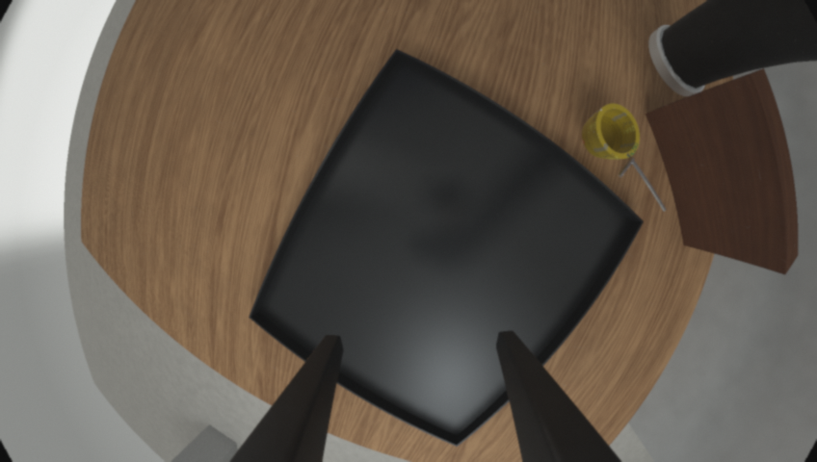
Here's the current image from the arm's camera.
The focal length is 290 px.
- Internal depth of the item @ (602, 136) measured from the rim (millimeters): 33 millimetres
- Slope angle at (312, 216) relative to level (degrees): 0 degrees
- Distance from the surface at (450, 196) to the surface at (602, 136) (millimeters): 164 millimetres
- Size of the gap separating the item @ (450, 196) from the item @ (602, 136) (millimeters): 19 millimetres
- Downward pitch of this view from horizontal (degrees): 80 degrees
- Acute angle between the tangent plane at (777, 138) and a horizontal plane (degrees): 2 degrees
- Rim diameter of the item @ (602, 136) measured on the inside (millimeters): 40 millimetres
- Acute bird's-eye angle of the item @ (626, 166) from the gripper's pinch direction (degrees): 45 degrees
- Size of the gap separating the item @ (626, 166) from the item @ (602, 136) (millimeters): 19 millimetres
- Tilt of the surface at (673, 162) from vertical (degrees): 0 degrees
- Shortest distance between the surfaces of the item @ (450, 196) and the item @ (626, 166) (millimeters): 24 millimetres
